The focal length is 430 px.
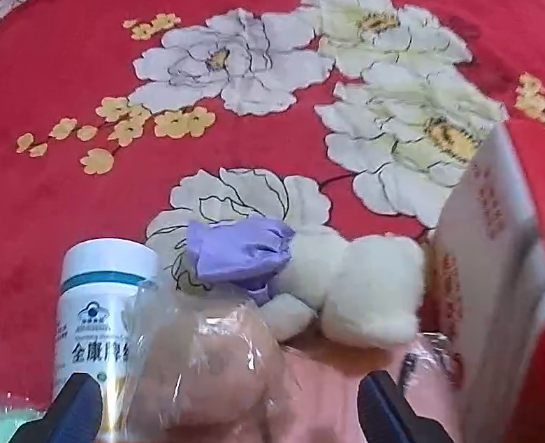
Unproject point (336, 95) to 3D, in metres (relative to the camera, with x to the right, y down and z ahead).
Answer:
(0.045, -0.088, 0.288)

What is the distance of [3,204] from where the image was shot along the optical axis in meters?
0.242

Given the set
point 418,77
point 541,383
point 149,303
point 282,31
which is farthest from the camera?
point 282,31

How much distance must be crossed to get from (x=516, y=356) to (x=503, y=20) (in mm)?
394

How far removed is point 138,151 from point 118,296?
12.9 centimetres

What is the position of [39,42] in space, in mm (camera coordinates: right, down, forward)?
(-241, -198, 381)

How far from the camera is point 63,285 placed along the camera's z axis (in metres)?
0.172

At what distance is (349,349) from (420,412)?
0.038m

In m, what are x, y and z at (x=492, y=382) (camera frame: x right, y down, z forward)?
(0.075, 0.051, 0.123)

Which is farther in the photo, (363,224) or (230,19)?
(230,19)

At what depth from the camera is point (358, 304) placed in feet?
0.505

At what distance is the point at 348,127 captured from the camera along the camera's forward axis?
0.856 feet

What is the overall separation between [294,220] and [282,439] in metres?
0.114

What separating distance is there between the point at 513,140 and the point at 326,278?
91 mm

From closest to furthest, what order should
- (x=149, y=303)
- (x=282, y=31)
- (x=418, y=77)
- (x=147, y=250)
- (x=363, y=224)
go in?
(x=149, y=303) → (x=147, y=250) → (x=363, y=224) → (x=418, y=77) → (x=282, y=31)

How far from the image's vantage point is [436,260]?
0.646 feet

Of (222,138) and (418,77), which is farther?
(418,77)

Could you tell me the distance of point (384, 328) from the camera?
5.82 inches

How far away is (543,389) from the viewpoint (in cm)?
9.8

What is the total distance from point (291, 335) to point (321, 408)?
32 millimetres

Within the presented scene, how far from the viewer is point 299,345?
0.167m

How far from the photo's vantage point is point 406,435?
8.5 cm

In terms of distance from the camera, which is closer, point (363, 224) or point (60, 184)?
point (363, 224)
